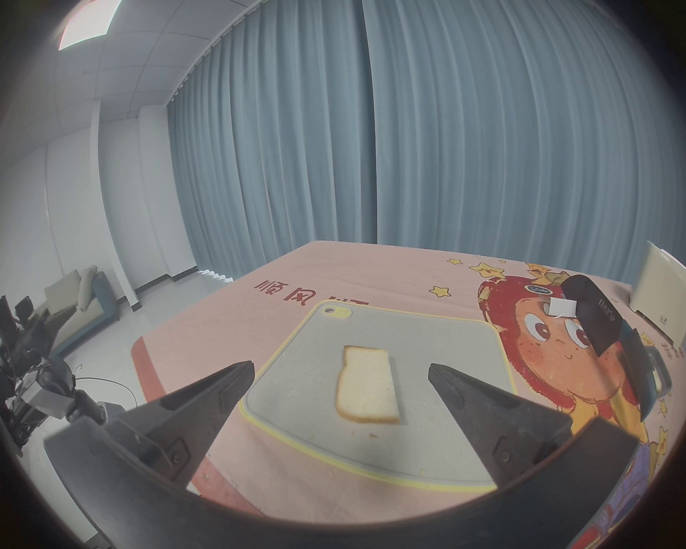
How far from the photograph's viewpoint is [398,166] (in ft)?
2.761

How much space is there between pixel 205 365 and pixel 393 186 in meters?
1.001

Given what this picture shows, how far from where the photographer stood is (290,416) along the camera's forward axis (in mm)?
132

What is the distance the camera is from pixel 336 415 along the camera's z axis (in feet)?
0.434

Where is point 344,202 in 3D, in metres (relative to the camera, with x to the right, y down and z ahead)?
(0.009, -0.426, 1.055)

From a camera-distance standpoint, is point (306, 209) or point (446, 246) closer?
point (446, 246)

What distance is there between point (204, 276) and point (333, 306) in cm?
308.2

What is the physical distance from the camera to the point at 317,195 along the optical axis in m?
1.140

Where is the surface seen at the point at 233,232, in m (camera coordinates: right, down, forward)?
(-1.134, -0.442, 1.721)

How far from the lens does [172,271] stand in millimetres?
2345

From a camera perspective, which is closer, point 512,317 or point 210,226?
point 512,317

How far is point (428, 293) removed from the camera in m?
0.291

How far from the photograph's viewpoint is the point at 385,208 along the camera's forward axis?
937mm

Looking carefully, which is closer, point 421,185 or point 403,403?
point 403,403

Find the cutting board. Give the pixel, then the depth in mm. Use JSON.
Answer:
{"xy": [442, 421], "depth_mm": 115}

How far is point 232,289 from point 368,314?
0.962 ft

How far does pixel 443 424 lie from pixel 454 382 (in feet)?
0.281

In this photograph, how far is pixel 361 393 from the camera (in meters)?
0.139
